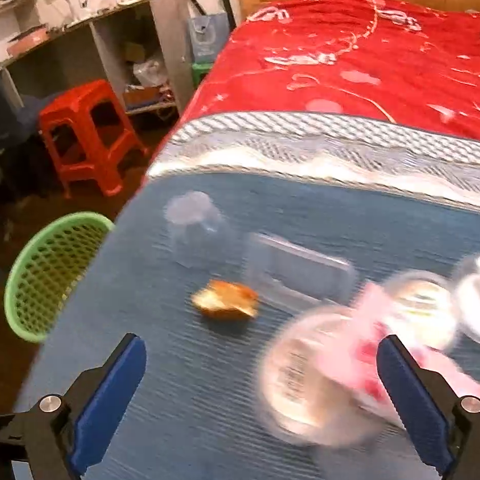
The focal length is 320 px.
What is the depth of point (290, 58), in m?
0.707
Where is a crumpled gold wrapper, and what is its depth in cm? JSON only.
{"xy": [226, 305], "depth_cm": 23.9}
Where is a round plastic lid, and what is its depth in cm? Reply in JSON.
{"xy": [304, 382], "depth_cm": 18.0}
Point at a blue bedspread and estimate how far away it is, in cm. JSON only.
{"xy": [166, 458], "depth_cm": 17.8}
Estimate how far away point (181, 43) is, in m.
1.407
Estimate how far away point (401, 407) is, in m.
0.084
